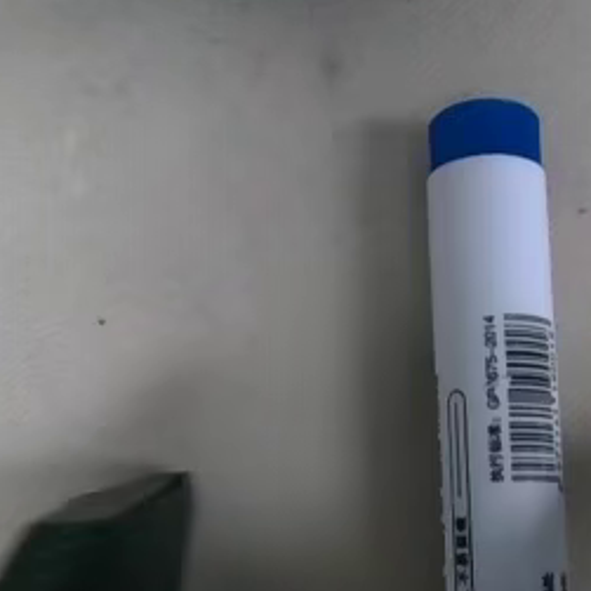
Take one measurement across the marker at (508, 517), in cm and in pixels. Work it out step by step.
True span ≈ 1.3 cm
Edges: (444, 520), (564, 515)
Span in pixels = sqrt((564 - 444)^2 + (520 - 515)^2) = 120 px
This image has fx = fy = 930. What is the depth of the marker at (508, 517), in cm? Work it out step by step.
Distance = focal length * true span / span in pixels = 930 * 1.3 / 120 = 10.1 cm
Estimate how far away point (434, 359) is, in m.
0.11
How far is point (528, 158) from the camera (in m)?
0.11
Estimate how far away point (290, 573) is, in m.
0.11
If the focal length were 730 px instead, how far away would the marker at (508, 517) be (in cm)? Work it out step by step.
Distance = focal length * true span / span in pixels = 730 * 1.3 / 120 = 7.9 cm
